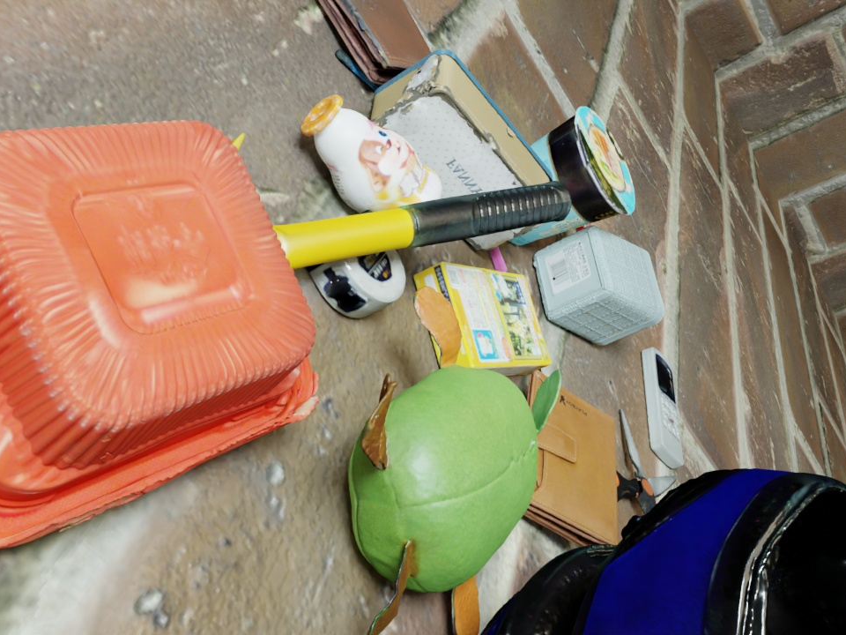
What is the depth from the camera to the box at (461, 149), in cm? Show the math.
Opposite edges: (405, 69), (529, 229)
Physical span parallel to the image plane ≈ 17.2 cm
Apparent span = √((529 - 405)² + (229 - 69)²) = 202 px
Focal length ≈ 810 px
Depth = focal length · physical span / apparent span = 810 · 17.2 / 202 = 69.0 cm
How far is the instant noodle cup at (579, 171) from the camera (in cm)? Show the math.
Opposite edges: (510, 242), (636, 205)
Physical span parallel to the image plane ≈ 12.8 cm
Apparent span = √((636 - 510)² + (242 - 205)²) = 131 px
Depth = focal length · physical span / apparent span = 810 · 12.8 / 131 = 79.1 cm
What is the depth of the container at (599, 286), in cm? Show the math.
Opposite edges: (542, 307), (652, 263)
Physical span parallel to the image plane ≈ 12.3 cm
Apparent span = √((652 - 542)² + (307 - 263)²) = 118 px
Depth = focal length · physical span / apparent span = 810 · 12.3 / 118 = 84.4 cm
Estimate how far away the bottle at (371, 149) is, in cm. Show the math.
Opposite edges: (325, 97), (420, 202)
Physical span parallel to the image plane ≈ 10.1 cm
Apparent span = √((420 - 325)² + (202 - 97)²) = 142 px
Depth = focal length · physical span / apparent span = 810 · 10.1 / 142 = 57.6 cm
